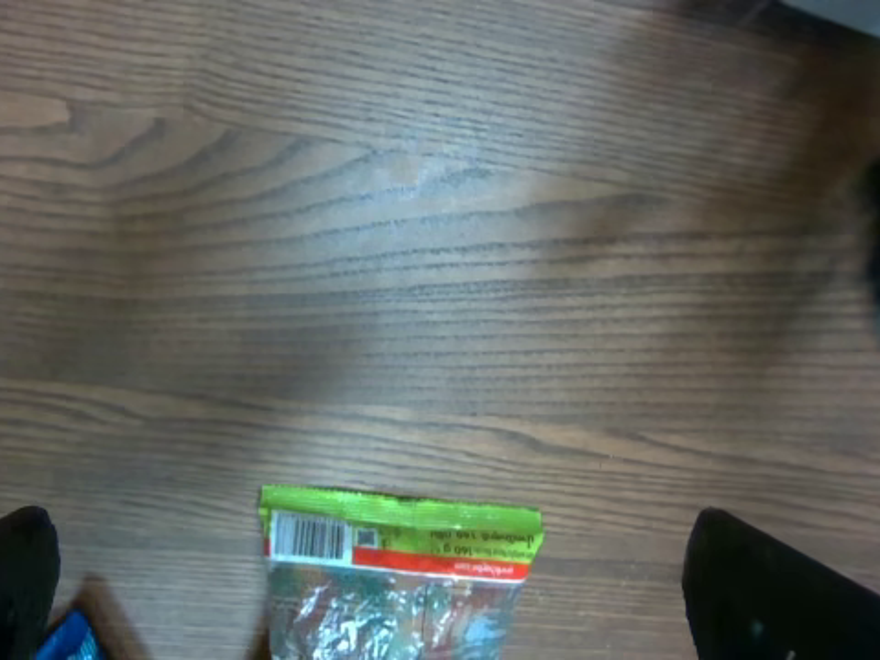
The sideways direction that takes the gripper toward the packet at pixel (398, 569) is right.
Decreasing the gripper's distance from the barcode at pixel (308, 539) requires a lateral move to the left.
